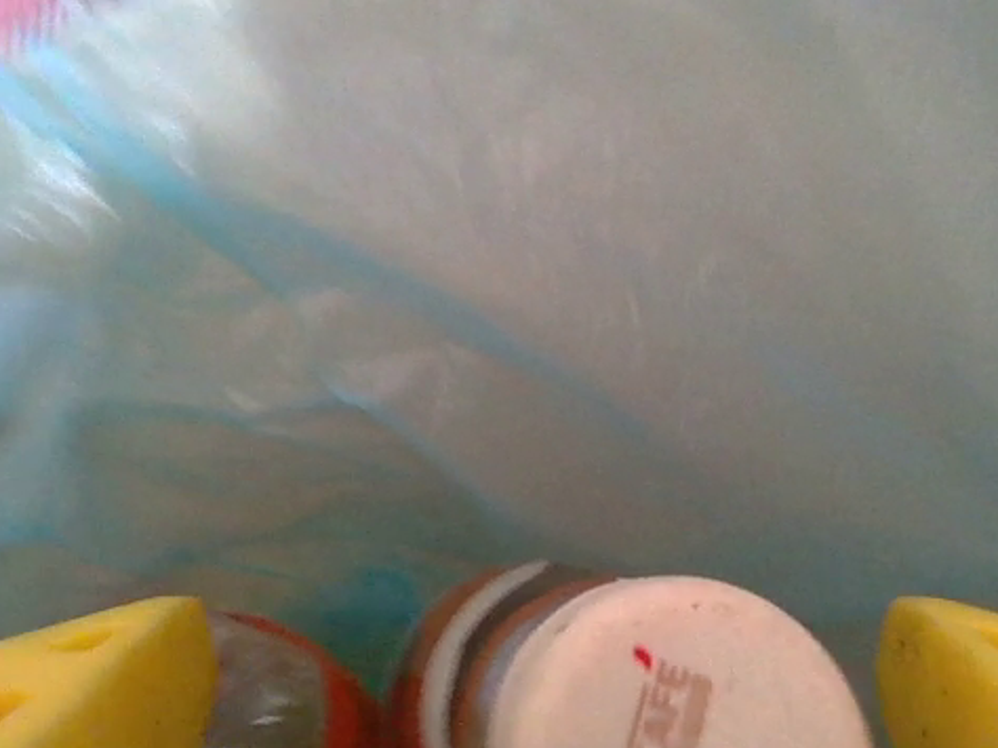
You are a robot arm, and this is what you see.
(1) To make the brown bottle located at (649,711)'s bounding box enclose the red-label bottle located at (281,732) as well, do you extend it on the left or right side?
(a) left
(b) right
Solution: (a)
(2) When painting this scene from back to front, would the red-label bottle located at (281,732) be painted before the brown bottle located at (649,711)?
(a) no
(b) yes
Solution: (b)
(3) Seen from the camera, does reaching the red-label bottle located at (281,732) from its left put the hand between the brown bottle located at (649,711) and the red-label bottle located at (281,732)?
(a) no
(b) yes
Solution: (a)
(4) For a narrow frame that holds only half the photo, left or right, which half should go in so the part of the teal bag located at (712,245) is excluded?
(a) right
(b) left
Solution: (b)
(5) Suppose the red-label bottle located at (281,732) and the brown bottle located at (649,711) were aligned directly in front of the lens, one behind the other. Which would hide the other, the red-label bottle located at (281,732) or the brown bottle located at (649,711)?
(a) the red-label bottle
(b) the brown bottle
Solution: (b)
